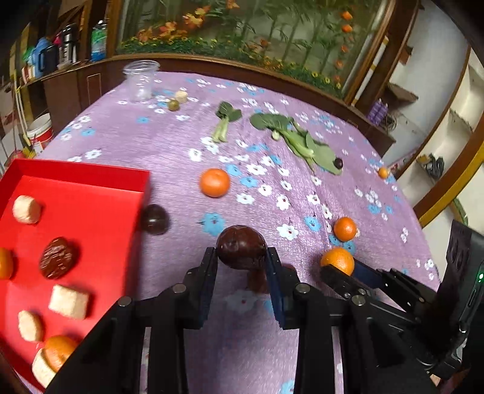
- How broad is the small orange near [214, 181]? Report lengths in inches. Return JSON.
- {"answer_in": 1.3}
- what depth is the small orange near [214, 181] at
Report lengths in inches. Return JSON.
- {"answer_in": 7.7}
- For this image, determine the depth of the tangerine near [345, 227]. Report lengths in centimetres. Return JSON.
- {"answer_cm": 20.8}
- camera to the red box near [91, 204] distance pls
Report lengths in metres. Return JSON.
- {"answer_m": 0.150}
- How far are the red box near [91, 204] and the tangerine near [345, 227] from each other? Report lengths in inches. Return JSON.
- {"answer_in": 11.7}
